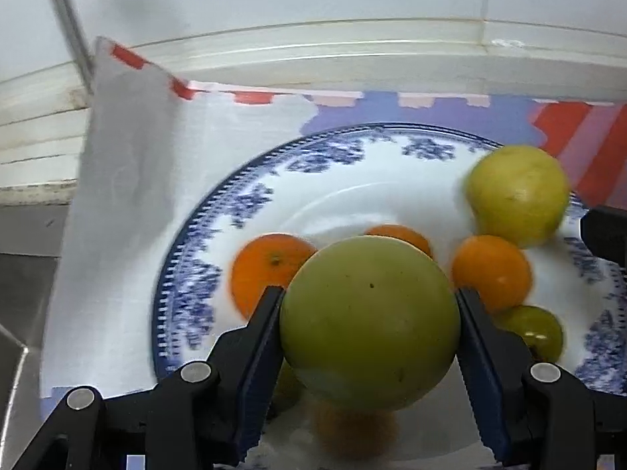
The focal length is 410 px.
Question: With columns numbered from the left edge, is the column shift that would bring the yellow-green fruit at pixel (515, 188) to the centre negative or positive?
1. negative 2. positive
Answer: 1

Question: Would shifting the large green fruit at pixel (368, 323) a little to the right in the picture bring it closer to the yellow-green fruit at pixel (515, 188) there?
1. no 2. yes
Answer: 2

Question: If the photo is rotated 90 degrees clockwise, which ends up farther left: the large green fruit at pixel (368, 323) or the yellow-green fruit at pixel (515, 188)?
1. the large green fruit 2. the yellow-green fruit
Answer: 1

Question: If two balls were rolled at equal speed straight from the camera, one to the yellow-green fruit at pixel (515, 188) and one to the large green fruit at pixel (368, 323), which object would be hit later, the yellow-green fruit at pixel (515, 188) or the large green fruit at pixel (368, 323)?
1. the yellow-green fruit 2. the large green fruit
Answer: 1

